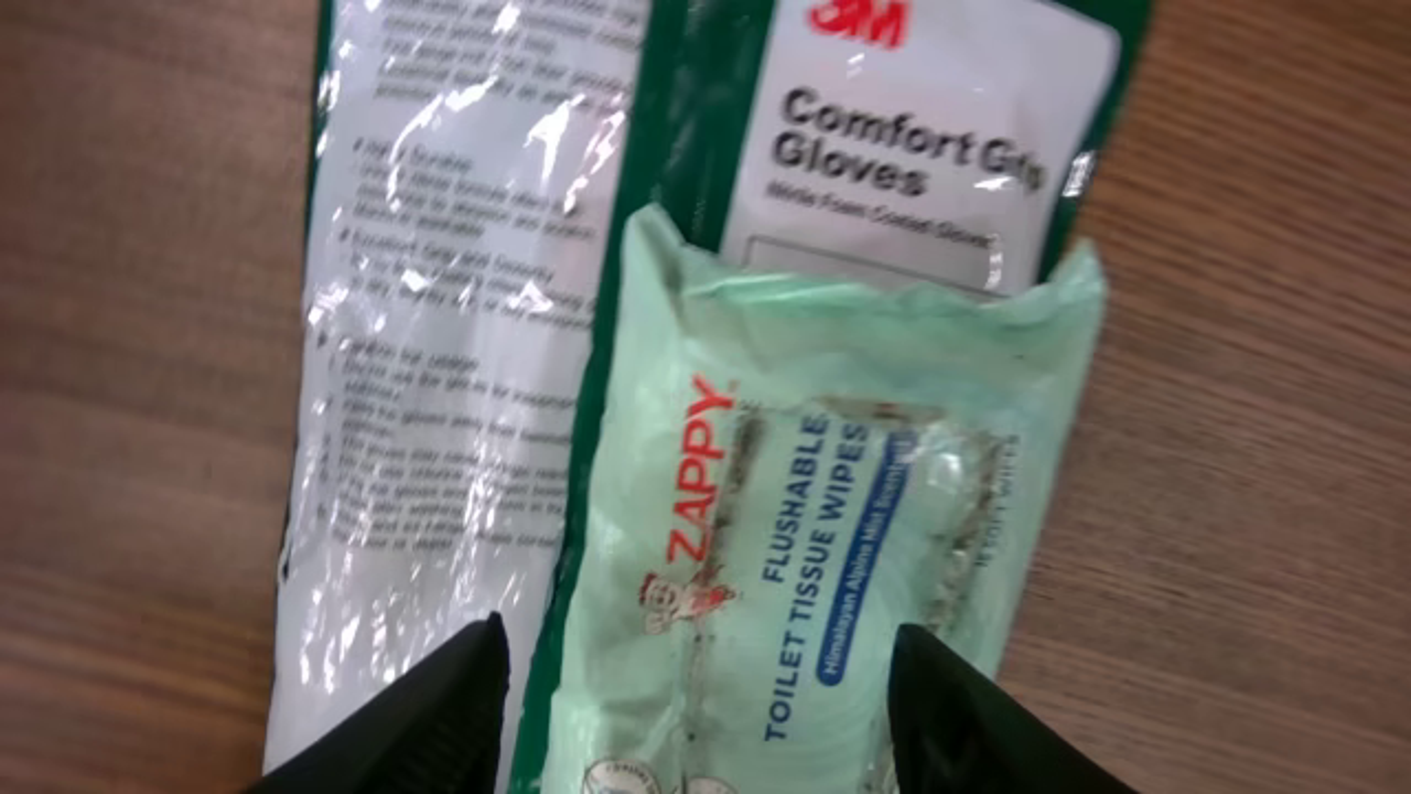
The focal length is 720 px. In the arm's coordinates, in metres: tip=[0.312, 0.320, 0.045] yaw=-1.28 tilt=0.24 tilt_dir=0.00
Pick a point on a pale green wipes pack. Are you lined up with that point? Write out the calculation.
Pale green wipes pack: pixel (841, 415)
Going straight down, the gripper lands at: (689, 590)
Error right in the image ≈ 0.022 m
Error up in the image ≈ 0.029 m
Image right, in the arm's axes = (cos(yaw), sin(yaw)) = (cos(-1.28), sin(-1.28)) = (0.287, -0.958)
Image up, in the arm's axes = (-sin(yaw), cos(yaw)) = (0.958, 0.287)
Move = error right * image right + error up * image up = 0.022 * (0.287, -0.958) + 0.029 * (0.958, 0.287) = (0.034, -0.013) m
Target = tip + move = (0.312, 0.320) + (0.034, -0.013) = (0.346, 0.307) m
Length of the move = sqrt(0.034^2 + (-0.013)^2) = 0.036 m
Lined up (within 0.02 m)? 0.036 >= 0.02, so no
